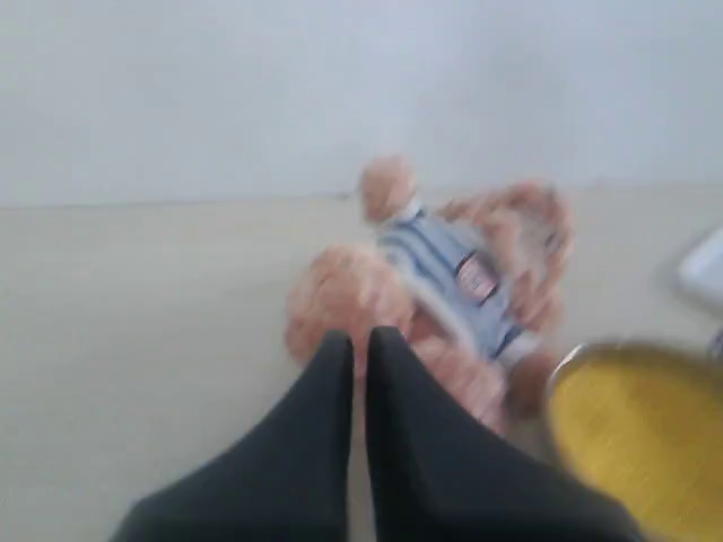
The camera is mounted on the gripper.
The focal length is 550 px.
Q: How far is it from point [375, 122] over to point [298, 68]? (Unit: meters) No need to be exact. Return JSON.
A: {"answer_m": 0.11}
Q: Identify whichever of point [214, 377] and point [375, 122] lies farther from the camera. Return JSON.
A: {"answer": "point [375, 122]"}
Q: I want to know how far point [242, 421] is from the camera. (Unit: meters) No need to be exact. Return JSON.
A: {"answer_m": 0.38}
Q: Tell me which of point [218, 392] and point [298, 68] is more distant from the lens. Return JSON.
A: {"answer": "point [298, 68]"}
